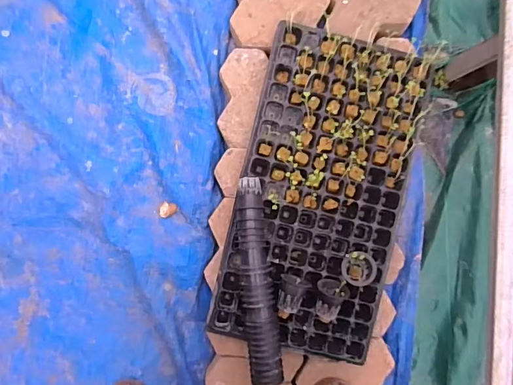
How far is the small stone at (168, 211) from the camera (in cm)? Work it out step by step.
Endpoints: (158, 210), (177, 210)
True size: about 3.5 cm
Size in pixels = 177 - 158 = 19 px
Focal length: about 440 px
Depth = focal length * true size / size in pixels = 440 * 3.5 / 19 = 81.1 cm
